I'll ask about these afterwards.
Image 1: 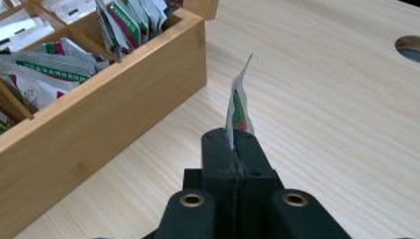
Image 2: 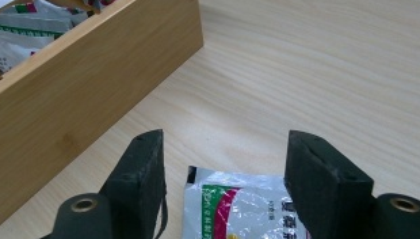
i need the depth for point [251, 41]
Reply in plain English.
The range from the camera to point [251, 41] is 27.4 centimeters.
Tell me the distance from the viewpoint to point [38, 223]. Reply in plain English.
The range from the camera to point [38, 223] is 17.8 centimeters.
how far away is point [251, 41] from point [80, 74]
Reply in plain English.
Measured point to point, point [80, 74] and point [251, 41] are 15.6 centimeters apart.
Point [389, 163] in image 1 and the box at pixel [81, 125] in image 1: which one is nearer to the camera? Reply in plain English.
For point [389, 163] in image 1 versus the box at pixel [81, 125] in image 1, closer to the camera is the box at pixel [81, 125] in image 1.
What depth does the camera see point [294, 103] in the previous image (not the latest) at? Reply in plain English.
The image puts point [294, 103] in the previous image (not the latest) at a depth of 28.6 centimeters.
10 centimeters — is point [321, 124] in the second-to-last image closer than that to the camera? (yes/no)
No.
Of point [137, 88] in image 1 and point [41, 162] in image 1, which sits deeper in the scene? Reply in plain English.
As for point [137, 88] in image 1 and point [41, 162] in image 1, the farther away is point [137, 88] in image 1.
